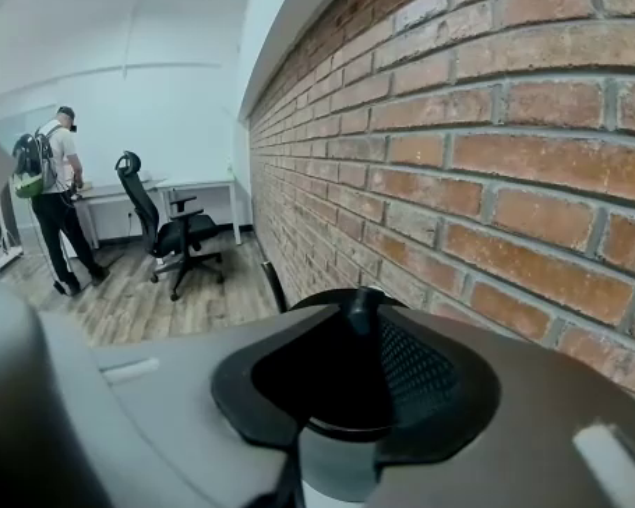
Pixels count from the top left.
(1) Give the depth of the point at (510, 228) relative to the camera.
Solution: 163 millimeters.
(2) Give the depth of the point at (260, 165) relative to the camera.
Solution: 1607 millimeters.
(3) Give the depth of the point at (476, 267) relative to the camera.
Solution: 214 millimeters.
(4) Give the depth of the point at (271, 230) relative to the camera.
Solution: 1472 millimeters.
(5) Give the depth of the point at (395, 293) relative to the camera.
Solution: 378 millimeters.
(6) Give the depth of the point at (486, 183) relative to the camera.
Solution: 174 millimeters.
